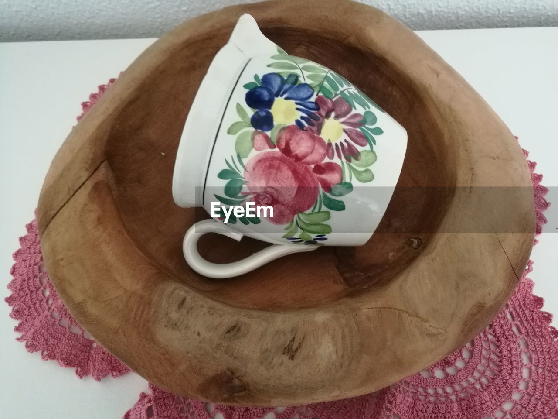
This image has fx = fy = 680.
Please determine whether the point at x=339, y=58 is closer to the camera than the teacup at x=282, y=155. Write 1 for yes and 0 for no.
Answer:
0
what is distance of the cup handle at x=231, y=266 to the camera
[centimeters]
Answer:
Roughly 32.5 centimeters
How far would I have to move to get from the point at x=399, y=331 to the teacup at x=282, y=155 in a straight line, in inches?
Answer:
Roughly 3.5 inches
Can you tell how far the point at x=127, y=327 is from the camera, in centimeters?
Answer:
Roughly 28.5 centimeters
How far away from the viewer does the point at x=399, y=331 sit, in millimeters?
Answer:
Roughly 284 millimeters
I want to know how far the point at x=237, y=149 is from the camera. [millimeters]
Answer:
Roughly 287 millimeters
